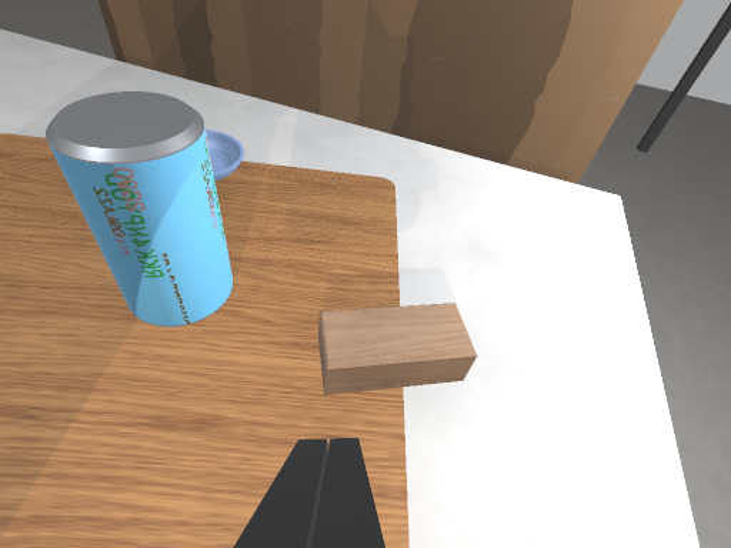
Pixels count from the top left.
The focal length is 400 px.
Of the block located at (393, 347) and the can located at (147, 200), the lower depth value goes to the can.
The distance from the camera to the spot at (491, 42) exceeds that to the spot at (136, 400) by 0.34 metres.
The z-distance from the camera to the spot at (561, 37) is 0.52 metres.
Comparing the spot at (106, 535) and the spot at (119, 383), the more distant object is the spot at (119, 383).
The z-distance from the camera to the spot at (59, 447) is 0.20 metres.
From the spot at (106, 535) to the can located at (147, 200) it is 0.15 metres.
